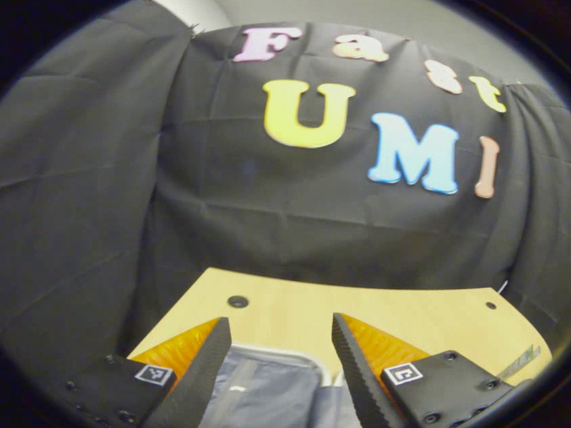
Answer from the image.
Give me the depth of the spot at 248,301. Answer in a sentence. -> It's roughly 56.5 cm from the lens.
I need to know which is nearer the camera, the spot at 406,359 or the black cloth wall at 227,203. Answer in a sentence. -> The spot at 406,359 is nearer.
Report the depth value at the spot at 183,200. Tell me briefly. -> 90.6 cm.
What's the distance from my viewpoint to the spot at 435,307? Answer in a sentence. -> The camera is 55.5 cm from the spot at 435,307.
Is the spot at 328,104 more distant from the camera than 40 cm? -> Yep.
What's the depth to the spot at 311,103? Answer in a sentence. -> It's about 77.4 cm away.
